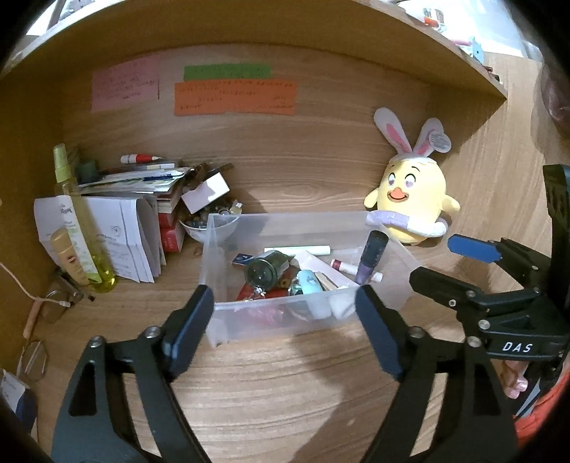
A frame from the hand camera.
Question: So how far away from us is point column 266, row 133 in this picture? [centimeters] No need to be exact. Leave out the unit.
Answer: 36

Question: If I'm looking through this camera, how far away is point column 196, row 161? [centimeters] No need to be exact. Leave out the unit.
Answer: 35

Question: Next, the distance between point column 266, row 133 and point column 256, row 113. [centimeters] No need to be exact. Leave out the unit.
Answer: 4

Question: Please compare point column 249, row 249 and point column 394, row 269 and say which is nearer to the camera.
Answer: point column 394, row 269

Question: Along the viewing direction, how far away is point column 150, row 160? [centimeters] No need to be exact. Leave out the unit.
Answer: 31

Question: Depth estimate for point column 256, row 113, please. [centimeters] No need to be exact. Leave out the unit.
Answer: 34

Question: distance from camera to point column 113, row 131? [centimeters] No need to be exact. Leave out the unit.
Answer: 27

